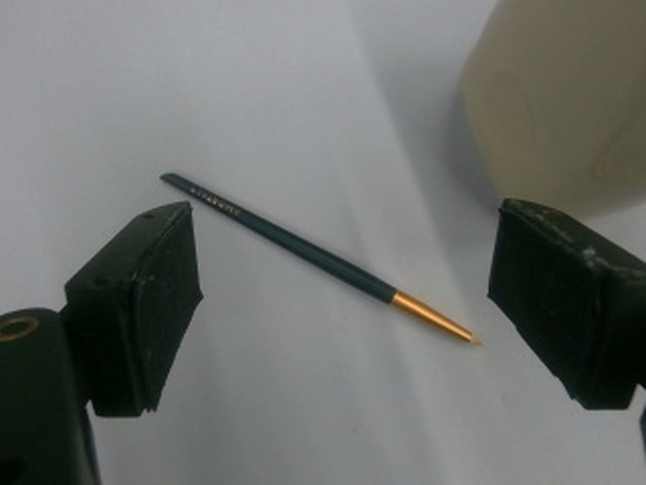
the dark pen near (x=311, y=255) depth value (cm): 18.0
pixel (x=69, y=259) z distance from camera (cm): 18.3
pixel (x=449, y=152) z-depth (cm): 19.0
